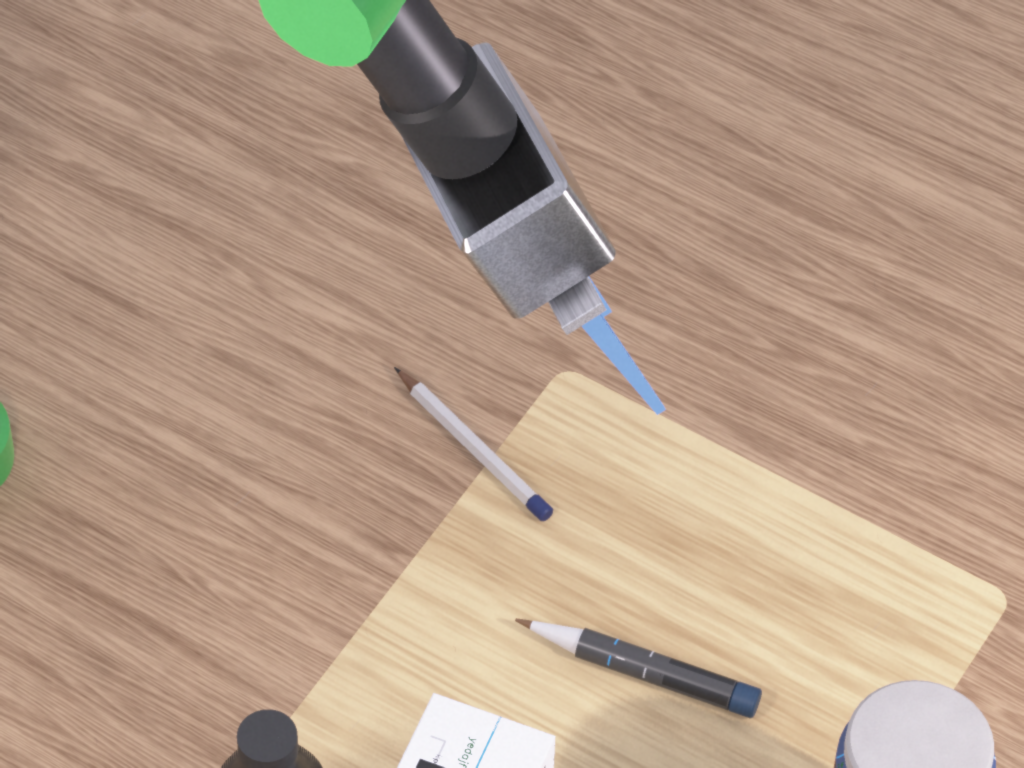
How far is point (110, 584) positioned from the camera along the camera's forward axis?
6.618 feet

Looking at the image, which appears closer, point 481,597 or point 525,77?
point 481,597

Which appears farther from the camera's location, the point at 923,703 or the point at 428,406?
the point at 428,406

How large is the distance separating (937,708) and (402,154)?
57.1 centimetres

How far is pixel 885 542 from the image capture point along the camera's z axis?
2042mm

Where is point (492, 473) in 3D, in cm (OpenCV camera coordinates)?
(-1.1, 5.1, 206.0)

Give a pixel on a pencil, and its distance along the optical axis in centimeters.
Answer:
(477, 447), 206.5 centimeters

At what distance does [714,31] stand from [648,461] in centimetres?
33.7

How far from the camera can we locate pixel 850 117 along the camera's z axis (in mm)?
2230

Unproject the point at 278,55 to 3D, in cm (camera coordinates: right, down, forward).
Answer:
(-14.7, -20.7, 225.2)

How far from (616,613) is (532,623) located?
0.05m

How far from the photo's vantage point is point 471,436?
2.07 metres

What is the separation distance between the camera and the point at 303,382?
2102 millimetres

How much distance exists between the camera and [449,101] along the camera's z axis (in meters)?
1.49

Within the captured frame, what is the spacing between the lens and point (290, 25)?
1450mm

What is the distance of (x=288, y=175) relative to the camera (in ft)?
7.20

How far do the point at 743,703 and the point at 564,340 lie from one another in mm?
276

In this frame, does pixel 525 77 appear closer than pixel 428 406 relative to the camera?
No
